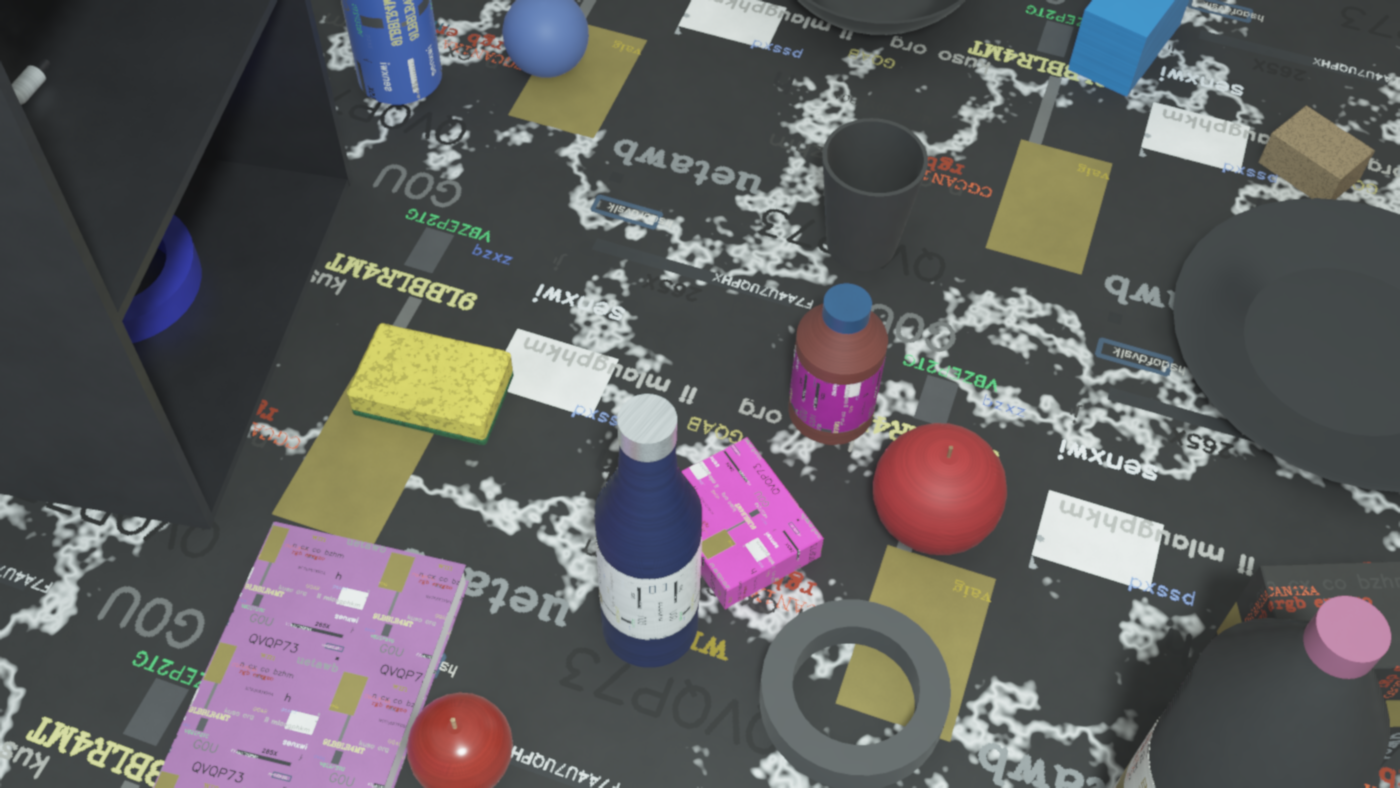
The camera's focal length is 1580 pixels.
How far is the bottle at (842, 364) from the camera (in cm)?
101.2
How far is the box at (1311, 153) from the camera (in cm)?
116.4
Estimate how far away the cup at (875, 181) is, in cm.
113.0
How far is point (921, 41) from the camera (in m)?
1.29
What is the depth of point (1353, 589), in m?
0.82
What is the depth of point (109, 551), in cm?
100.6
